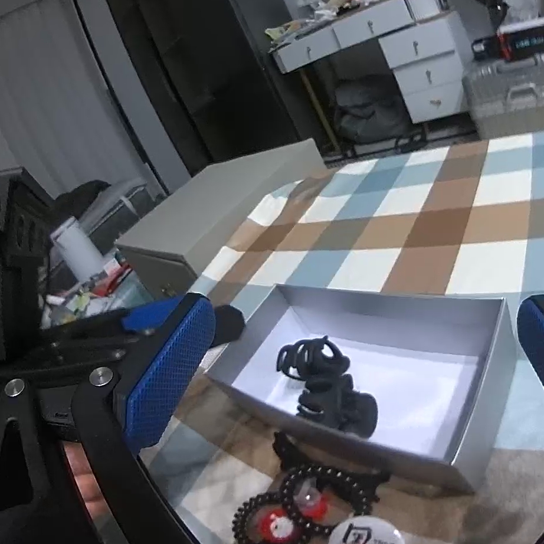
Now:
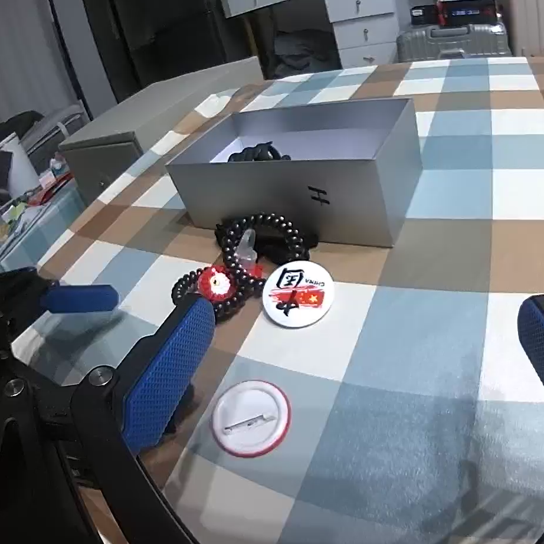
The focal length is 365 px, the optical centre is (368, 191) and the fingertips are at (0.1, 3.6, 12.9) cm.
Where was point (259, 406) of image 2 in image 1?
out of view
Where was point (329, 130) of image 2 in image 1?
[399, 318]
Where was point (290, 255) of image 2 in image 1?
[357, 504]
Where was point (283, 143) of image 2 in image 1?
[343, 334]
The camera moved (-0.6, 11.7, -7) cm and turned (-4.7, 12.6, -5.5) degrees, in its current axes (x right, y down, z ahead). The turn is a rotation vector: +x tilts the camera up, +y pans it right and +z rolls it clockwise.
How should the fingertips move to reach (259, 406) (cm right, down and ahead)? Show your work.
In image 1: out of view, so can't triangulate
Depth by eye ≈ 14.6 cm
Right of the camera ≈ -5.2 cm
Down from the camera ≈ 10.3 cm
Offset = (right, down, depth) − fingertips = (-5.2, 10.3, 14.6) − (0.1, 3.6, 12.9) = (-5.3, 6.7, 1.7) cm
Between the fingers? no
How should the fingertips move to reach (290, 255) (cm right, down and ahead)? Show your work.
In image 1: (357, 504)
Lens distortion: too large to triangulate
Depth by eye ≈ 22.2 cm
Right of the camera = (x − centre x) × depth ÷ focal length = (290 − 368) × 22.2 ÷ 365 = -4.7 cm
Down from the camera = (y − centre y) × depth ÷ focal length = (255 − 191) × 22.2 ÷ 365 = 3.9 cm
Offset = (right, down, depth) − fingertips = (-4.7, 3.9, 22.2) − (0.1, 3.6, 12.9) = (-4.8, 0.3, 9.3) cm
Between the fingers? no
